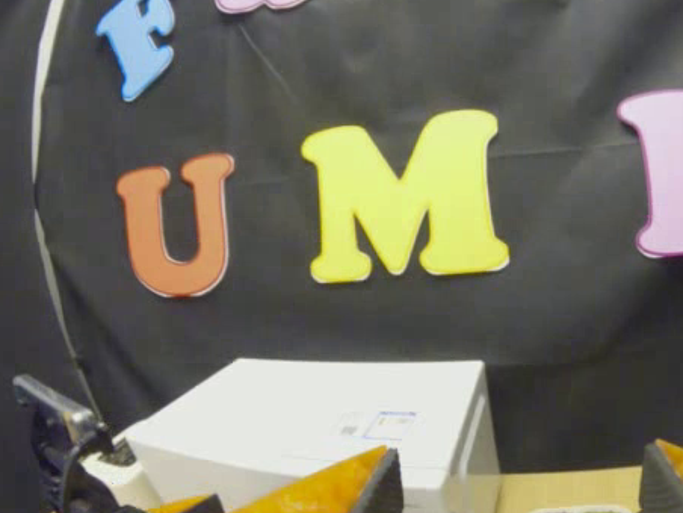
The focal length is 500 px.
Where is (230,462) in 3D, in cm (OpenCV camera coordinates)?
(-13.8, 24.5, 47.9)

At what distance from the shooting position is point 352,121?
0.840 meters

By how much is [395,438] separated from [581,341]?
414 millimetres

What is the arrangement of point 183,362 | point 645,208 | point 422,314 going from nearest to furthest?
1. point 645,208
2. point 422,314
3. point 183,362

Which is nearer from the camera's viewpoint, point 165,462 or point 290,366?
point 165,462

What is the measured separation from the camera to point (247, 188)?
36.31 inches

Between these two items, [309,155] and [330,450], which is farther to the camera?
[309,155]

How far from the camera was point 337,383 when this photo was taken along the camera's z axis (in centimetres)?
65.8

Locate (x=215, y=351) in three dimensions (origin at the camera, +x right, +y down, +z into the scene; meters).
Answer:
(-0.285, 0.224, 1.013)

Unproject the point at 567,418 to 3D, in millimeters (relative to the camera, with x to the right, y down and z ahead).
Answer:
(376, 326, 732)

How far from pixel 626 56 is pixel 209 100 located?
0.787m

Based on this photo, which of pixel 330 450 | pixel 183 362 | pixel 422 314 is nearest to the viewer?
pixel 330 450

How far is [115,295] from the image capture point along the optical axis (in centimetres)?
111.6

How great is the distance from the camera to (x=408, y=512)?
388 mm

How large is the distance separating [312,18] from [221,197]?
422 millimetres

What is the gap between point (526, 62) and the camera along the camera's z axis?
0.696m

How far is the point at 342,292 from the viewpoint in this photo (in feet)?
2.883

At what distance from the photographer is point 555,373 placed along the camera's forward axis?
0.730m

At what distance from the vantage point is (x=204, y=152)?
0.952 metres

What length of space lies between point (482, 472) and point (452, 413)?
11.9 centimetres

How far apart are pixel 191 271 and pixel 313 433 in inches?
23.54

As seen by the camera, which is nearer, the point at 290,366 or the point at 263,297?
the point at 290,366

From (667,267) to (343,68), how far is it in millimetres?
684
